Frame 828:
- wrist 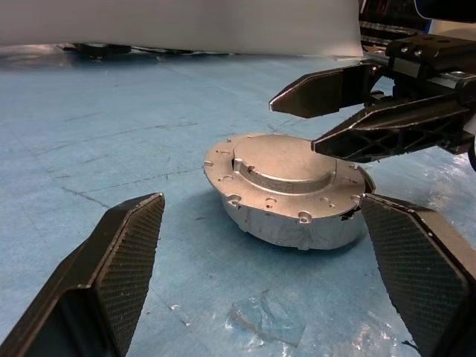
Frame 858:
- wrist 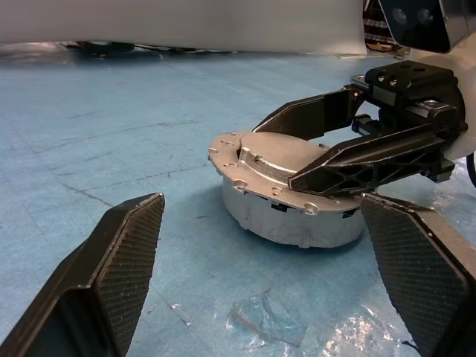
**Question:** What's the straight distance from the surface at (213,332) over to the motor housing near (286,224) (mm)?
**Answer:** 58

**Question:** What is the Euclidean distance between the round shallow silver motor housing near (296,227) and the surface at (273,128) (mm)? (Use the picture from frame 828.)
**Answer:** 196

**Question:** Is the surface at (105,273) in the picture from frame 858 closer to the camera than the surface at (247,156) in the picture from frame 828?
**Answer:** Yes.

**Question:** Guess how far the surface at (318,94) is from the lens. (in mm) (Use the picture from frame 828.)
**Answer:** 187

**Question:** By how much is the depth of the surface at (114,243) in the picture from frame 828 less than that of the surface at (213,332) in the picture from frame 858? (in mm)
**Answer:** 46

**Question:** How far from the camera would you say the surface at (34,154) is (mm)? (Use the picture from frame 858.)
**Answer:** 209

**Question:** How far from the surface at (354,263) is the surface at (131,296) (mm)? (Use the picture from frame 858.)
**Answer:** 122

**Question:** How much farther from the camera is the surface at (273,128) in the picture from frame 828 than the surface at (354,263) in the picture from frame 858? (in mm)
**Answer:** 163

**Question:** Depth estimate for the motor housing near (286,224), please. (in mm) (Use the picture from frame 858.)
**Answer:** 143

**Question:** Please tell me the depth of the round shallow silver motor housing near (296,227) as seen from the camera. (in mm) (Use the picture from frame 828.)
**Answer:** 140

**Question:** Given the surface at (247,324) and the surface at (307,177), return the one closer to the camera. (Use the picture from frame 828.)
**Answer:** surface at (247,324)

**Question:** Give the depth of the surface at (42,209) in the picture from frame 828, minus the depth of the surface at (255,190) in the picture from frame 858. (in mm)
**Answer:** 24

